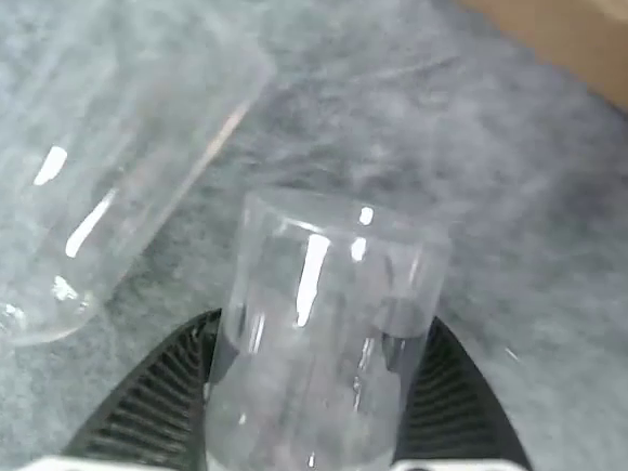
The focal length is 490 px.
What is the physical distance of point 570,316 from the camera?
0.462 feet

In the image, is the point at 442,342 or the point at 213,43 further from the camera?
the point at 213,43

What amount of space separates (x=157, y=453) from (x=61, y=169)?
0.333 feet

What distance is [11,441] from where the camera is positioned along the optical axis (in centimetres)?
16.4

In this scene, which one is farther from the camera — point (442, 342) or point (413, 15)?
point (413, 15)

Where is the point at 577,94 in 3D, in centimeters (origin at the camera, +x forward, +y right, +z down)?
(13.6, 7.4, -3.9)

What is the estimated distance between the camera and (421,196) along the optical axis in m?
0.143

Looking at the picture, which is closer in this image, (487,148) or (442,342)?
(442,342)

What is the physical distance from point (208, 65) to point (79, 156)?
0.159 feet

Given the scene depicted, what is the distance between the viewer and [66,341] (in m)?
0.157

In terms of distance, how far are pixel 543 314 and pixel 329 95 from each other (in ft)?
0.291

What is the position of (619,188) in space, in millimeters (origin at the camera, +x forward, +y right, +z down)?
(136, 86, -13)

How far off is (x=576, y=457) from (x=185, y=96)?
6.25 inches

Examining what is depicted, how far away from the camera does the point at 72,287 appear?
6.11 inches

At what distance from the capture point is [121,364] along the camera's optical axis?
157 millimetres

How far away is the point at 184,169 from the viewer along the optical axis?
14.8cm

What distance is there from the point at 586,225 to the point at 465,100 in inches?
1.95

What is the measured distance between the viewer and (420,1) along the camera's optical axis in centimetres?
13.6

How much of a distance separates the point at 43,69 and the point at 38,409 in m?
0.108

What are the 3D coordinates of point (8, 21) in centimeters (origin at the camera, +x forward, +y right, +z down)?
(14.6, -9.1, -6.4)

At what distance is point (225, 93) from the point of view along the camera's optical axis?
0.470 ft
